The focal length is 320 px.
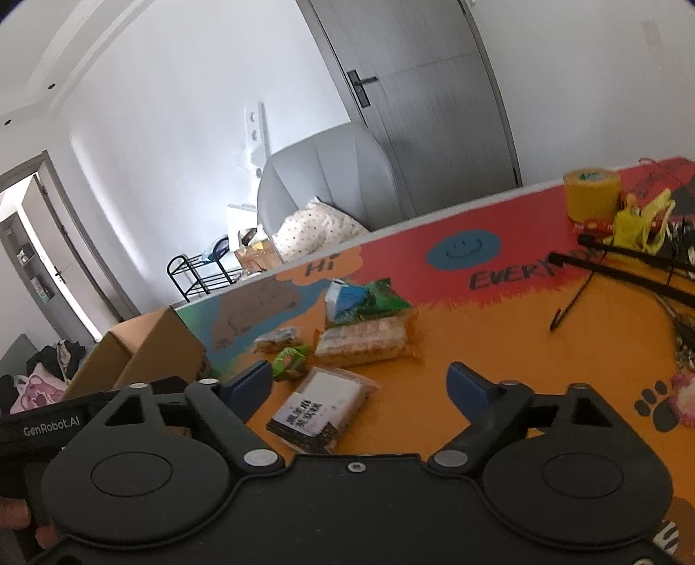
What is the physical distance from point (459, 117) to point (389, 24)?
67.1 centimetres

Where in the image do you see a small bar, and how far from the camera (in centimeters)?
(276, 337), 34.9 centimeters

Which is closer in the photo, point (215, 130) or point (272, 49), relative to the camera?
point (272, 49)

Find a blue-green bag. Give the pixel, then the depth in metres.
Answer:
(360, 300), 0.318 metres

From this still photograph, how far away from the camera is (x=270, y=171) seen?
3.389ft

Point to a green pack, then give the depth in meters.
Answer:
(290, 360), 0.293 meters

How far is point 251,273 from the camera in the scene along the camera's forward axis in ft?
6.282

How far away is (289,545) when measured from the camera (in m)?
0.035

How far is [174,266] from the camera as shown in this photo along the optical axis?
2.347 metres

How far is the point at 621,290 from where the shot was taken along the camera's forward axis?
0.221 meters

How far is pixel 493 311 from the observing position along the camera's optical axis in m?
0.279

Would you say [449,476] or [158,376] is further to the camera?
[158,376]

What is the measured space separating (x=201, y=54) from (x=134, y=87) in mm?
617

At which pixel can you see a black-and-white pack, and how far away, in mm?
(323, 403), 232 mm

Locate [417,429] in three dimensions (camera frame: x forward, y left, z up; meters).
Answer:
(0.214, -0.043, -0.101)

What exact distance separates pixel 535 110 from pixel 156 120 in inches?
90.32

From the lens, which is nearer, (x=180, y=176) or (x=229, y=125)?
(x=229, y=125)

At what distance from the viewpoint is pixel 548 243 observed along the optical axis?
0.323 m

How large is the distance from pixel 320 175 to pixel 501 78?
119.8 centimetres

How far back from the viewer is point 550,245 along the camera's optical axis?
0.318 meters

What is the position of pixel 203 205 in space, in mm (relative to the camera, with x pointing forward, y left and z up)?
(2057, 1074, 574)
